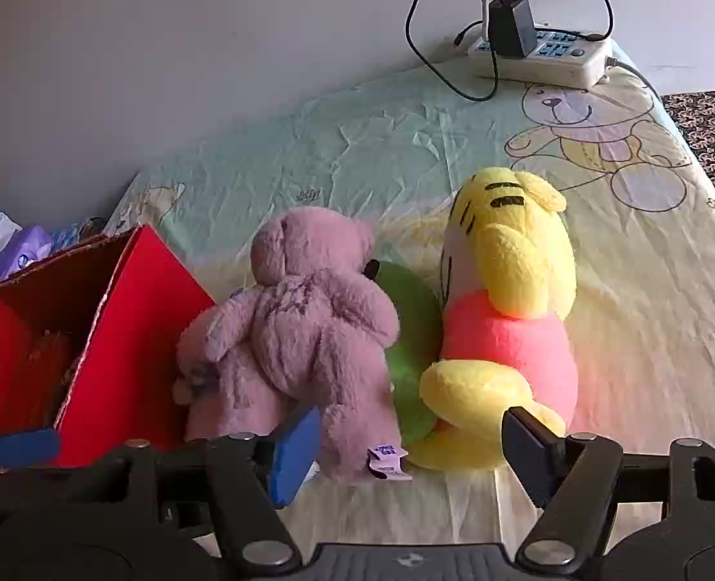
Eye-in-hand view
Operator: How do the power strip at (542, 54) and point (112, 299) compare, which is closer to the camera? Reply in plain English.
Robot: Of point (112, 299) and the power strip at (542, 54), the one nearer the lens is point (112, 299).
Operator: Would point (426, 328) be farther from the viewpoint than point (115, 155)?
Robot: No
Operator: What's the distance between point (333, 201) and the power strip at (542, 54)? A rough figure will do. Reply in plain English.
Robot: The distance separating point (333, 201) and the power strip at (542, 54) is roughly 11in.
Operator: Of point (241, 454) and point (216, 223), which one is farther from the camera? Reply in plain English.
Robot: Between point (216, 223) and point (241, 454), the more distant from the lens is point (216, 223).
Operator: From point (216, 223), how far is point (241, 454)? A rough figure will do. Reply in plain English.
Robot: From point (216, 223) to point (241, 454) it is 20in.
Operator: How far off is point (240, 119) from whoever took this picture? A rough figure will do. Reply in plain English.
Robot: From the lens, point (240, 119) is about 28in away.
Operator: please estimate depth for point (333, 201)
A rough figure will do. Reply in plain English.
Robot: The estimated depth of point (333, 201) from the camera is 19in.
